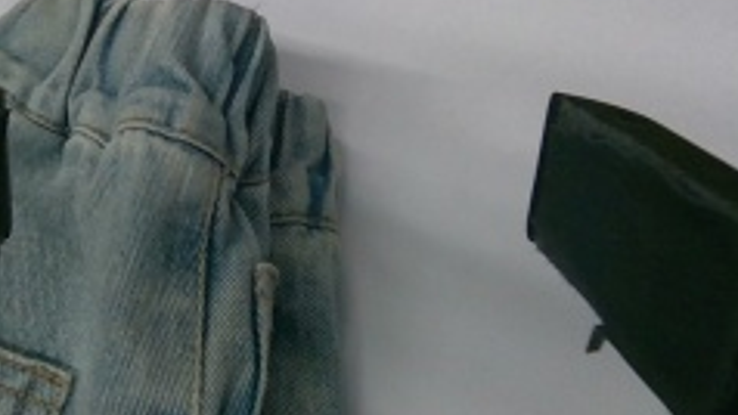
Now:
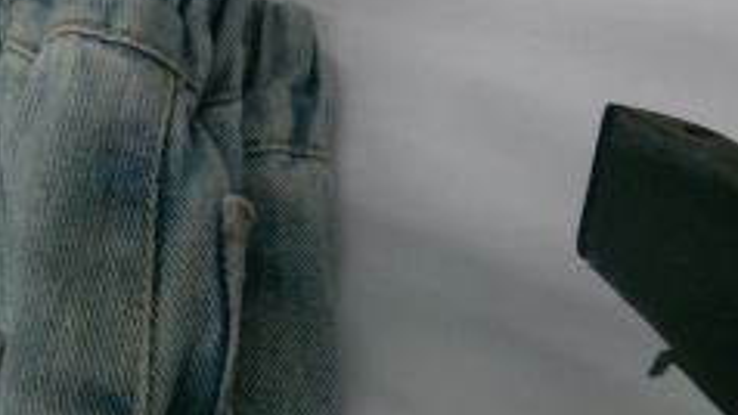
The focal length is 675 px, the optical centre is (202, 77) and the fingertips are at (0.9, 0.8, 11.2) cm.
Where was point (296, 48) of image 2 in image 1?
[312, 134]
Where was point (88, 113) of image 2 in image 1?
[155, 196]
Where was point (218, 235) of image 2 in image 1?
[252, 294]
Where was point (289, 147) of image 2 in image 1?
[306, 219]
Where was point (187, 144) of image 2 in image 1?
[228, 220]
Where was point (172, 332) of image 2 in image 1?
[217, 371]
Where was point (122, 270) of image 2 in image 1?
[179, 321]
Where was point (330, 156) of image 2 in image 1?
[339, 227]
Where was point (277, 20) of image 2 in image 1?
[297, 110]
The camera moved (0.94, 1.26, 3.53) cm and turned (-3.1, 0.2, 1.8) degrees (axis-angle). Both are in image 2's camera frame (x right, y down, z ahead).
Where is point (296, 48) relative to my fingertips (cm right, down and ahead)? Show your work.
In image 1: (312, 134)
Lens distortion: small
With the camera's turn undone = (312, 134) rotated by (3.1, -0.2, -1.8) degrees = (310, 94)
Parallax in y = 94 - 48 = 46 px
Pixels from centre = 94 - 77 = 17 px
Depth = (focal length · move down - pixels from centre · move ahead) / parallax = (675 · 1.26 - 17 · 3.53) / 46 = (850.5 - 60.01) / 46 = 790.49 / 46 = 17.2 cm
Right of the camera = (x - centre x) · depth / focal length = (296 - 202) · 17.2 / 675 = 2.4 cm
Down from the camera = (y - centre y) · depth / focal length = (48 - 77) · 17.2 / 675 = -0.7 cm
From the fingertips = (right, down, depth) - fingertips = (2.4, -0.7, 17.2) - (0.9, 0.8, 11.2) = (1.5, -1.5, 6.0) cm
Would the fingertips close on that exact spot? no
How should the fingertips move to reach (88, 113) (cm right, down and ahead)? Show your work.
In image 1: (155, 196)
Lens distortion: small
With the camera's turn undone = (155, 196) rotated by (3.1, -0.2, -1.8) degrees = (156, 160)
Parallax in x = 156 - 88 = 68 px
Pixels from centre = 156 - 202 = -46 px
Depth = (focal length · move right - pixels from centre · move ahead) / parallax = (675 · 0.94 - (-46) · 3.53) / 68 = (634.5 - (-162.38)) / 68 = 796.88 / 68 = 11.7 cm
Right of the camera = (x - centre x) · depth / focal length = (88 - 202) · 11.7 / 675 = -2.0 cm
Down from the camera = (y - centre y) · depth / focal length = (113 - 77) · 11.7 / 675 = 0.6 cm
From the fingertips = (right, down, depth) - fingertips = (-2.0, 0.6, 11.7) - (0.9, 0.8, 11.2) = (-2.9, -0.2, 0.5) cm
Would the fingertips close on that exact spot? maybe
